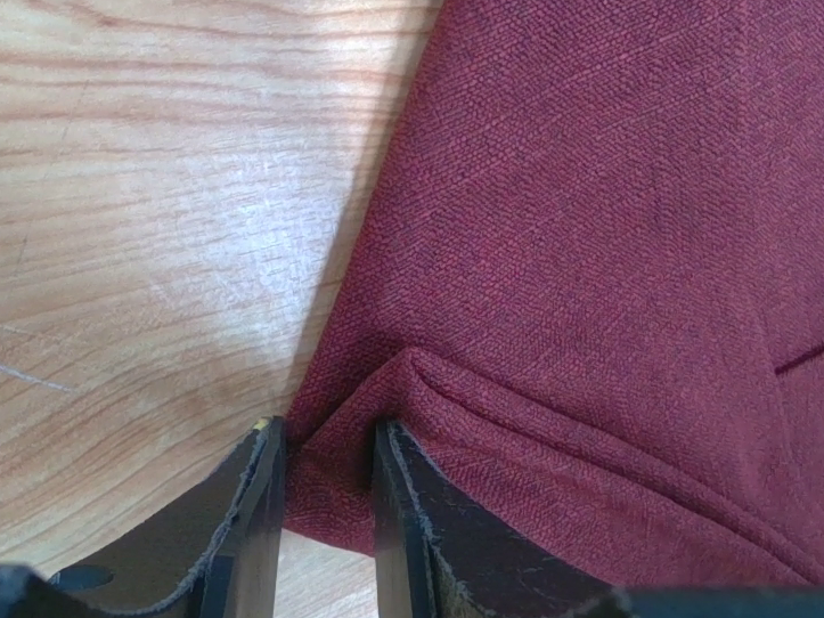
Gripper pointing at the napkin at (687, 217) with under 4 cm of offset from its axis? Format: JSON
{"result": false}
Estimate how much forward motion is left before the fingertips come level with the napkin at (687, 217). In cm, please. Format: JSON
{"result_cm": 6.0}
